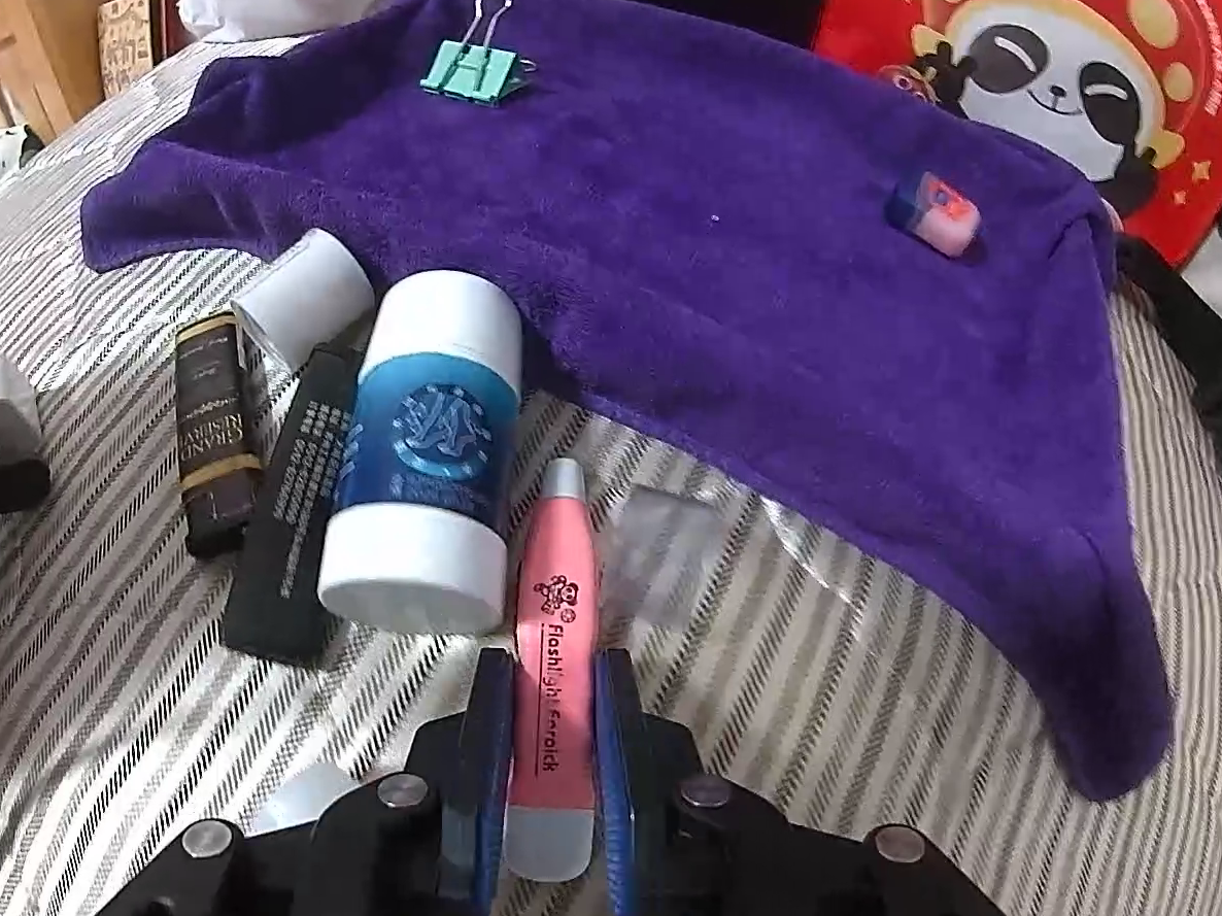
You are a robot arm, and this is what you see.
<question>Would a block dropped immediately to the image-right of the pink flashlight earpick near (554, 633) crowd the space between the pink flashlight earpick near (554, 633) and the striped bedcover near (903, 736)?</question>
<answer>yes</answer>
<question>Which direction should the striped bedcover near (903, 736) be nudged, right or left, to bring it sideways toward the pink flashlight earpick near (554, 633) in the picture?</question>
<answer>left</answer>
